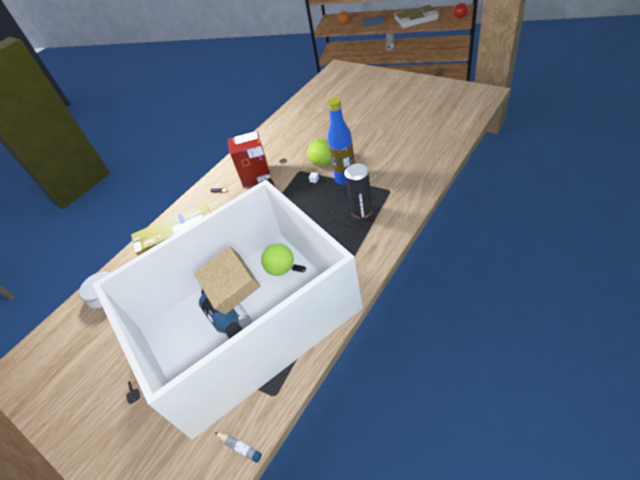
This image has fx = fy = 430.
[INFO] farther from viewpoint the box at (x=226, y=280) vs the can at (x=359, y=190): the can
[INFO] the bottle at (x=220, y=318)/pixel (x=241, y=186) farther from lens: pixel (x=241, y=186)
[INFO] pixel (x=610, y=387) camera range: 145.6 centimetres
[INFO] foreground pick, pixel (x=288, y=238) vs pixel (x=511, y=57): pixel (x=288, y=238)
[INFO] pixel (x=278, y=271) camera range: 93.5 centimetres
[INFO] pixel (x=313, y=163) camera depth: 119.5 centimetres
